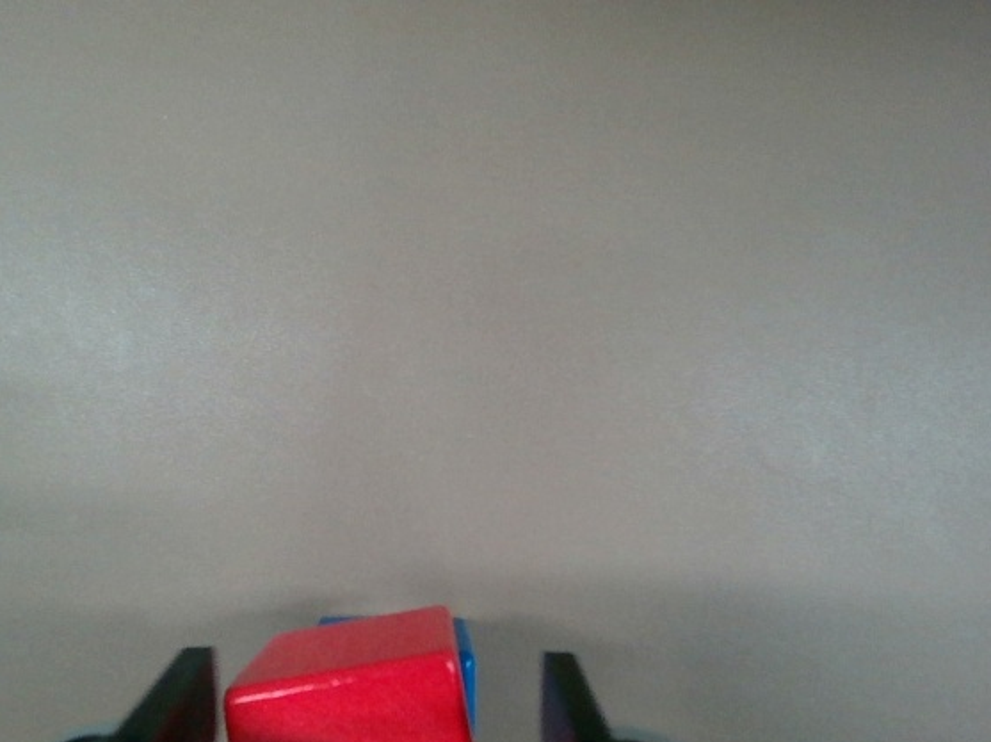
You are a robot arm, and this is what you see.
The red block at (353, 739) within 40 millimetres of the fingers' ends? yes
